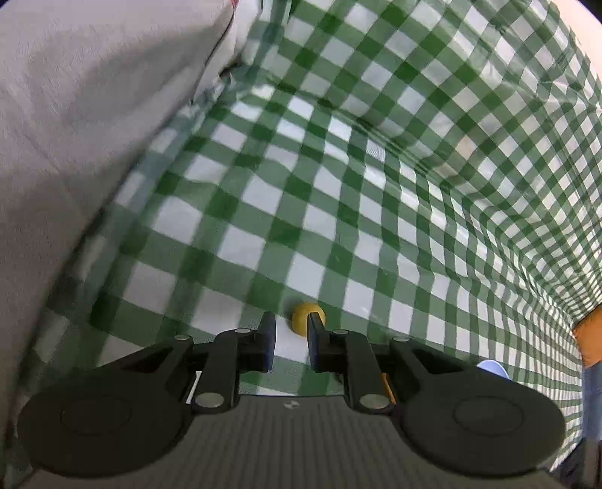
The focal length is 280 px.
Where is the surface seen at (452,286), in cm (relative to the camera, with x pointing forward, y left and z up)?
(33.9, -21.7, -4.9)

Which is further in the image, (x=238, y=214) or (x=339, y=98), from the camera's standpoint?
(x=339, y=98)

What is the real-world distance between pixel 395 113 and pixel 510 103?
0.193 m

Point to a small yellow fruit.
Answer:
[302,321]

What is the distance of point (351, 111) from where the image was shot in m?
0.357

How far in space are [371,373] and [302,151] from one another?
28.1 centimetres

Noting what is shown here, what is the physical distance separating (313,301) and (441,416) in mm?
194

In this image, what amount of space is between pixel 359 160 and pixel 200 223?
0.234m

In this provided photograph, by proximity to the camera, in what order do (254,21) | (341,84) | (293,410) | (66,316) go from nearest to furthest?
1. (293,410)
2. (66,316)
3. (254,21)
4. (341,84)

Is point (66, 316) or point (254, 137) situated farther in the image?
point (254, 137)

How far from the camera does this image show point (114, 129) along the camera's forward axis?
0.135 meters

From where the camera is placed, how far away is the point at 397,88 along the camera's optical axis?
0.318 metres

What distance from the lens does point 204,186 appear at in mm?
232

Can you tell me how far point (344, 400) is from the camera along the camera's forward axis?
60mm

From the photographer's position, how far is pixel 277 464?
41 mm

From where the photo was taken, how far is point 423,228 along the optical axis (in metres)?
0.361

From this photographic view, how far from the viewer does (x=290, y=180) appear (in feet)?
0.924

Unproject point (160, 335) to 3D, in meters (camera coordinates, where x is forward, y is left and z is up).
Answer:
(0.173, 0.093, -0.059)
